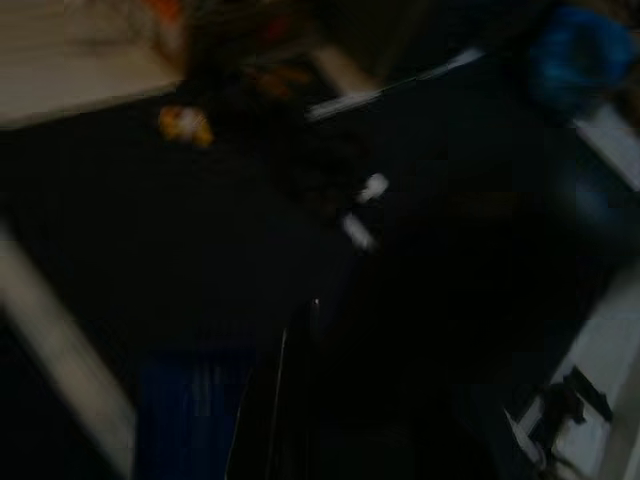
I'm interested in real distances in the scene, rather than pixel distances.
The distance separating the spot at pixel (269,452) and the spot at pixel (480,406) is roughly 5cm.
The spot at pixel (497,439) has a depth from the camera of 8cm.
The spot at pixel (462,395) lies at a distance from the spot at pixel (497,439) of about 1cm.
